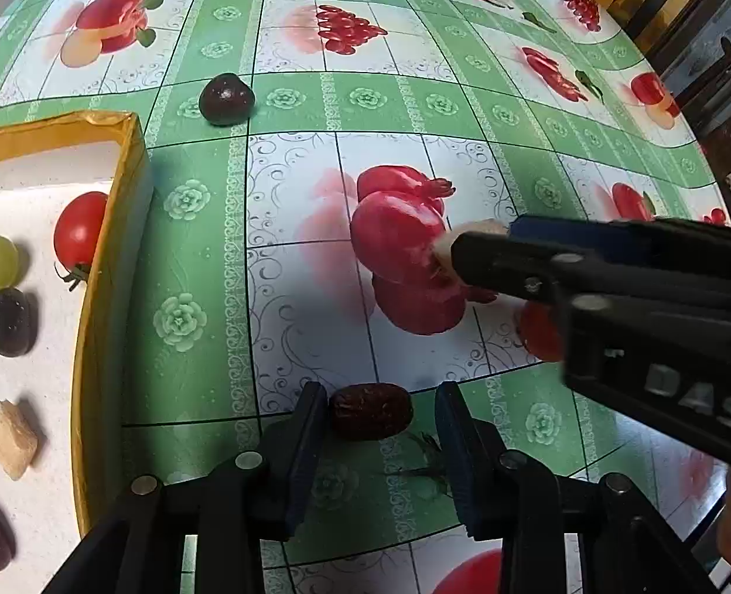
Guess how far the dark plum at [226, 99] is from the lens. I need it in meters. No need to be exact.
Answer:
0.15
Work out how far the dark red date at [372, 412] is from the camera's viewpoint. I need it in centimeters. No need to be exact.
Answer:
11
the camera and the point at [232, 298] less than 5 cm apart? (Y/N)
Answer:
N
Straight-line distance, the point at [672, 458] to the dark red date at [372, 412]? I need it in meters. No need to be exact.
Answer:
0.21
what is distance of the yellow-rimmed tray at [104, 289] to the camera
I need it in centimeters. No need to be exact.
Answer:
9
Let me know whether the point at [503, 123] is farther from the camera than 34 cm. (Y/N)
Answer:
N
